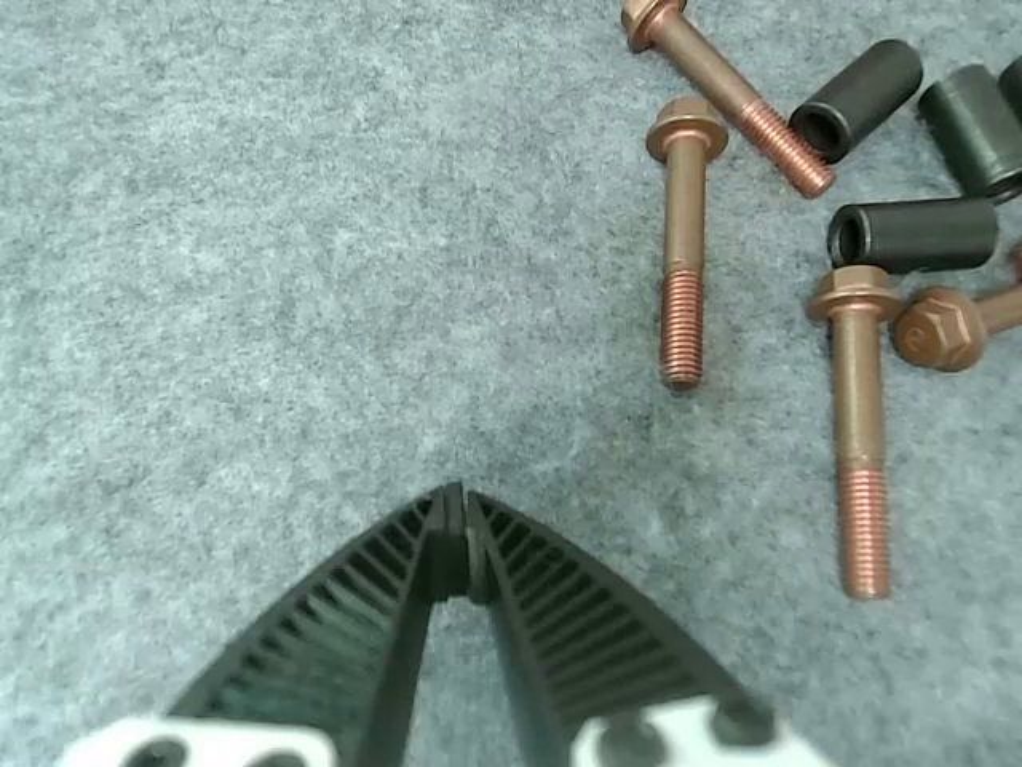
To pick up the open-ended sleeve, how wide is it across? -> ~1.6 centimeters.
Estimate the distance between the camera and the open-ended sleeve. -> ~17.2 centimeters.
